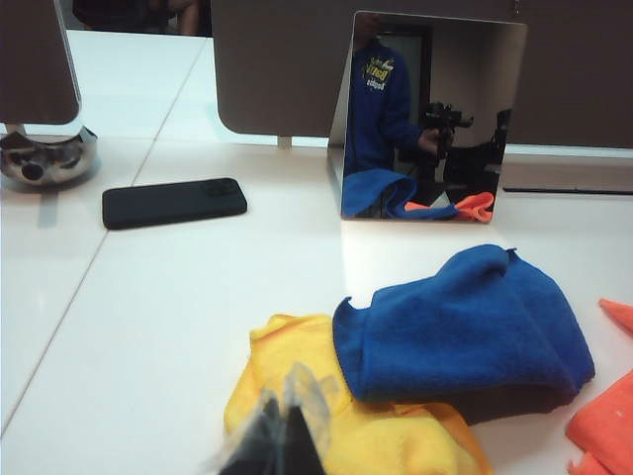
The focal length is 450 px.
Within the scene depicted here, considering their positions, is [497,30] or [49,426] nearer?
[49,426]

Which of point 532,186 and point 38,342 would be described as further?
point 532,186

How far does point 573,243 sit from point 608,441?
0.29 metres

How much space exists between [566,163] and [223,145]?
1.864ft

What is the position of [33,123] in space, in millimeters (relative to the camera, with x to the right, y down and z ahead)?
(-428, -169, 661)

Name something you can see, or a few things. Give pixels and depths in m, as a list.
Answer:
- black phone (175, 202): 0.544 m
- rag (466, 322): 0.329 m

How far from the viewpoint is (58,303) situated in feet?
1.33

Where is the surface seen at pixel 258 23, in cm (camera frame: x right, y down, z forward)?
(-8.9, -29.0, 60.8)

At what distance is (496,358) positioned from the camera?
1.006ft

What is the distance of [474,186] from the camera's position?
0.57 metres

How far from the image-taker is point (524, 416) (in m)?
0.35

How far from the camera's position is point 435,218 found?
57.4 centimetres

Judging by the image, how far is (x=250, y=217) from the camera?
0.55 m

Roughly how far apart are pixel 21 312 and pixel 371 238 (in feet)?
1.16

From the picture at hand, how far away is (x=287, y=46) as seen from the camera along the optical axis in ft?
2.06

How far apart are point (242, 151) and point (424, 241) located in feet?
1.08

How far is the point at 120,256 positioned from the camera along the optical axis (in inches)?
18.40

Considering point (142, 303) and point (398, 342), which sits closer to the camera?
point (398, 342)
